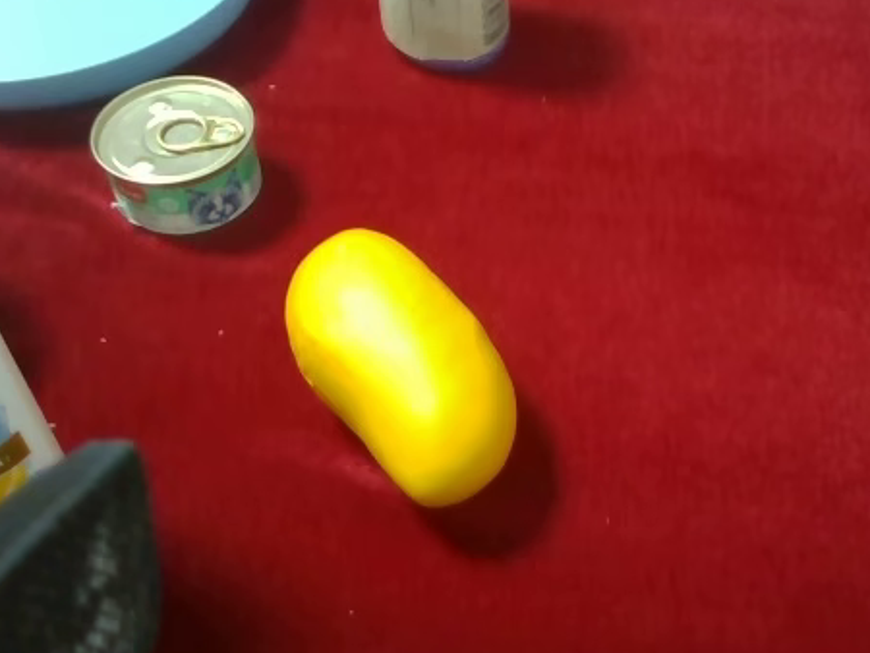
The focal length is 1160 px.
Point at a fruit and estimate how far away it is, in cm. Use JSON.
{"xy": [387, 344], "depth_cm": 40.0}
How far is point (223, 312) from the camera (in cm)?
47.9
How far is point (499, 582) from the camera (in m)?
0.40
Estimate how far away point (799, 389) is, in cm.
45.9
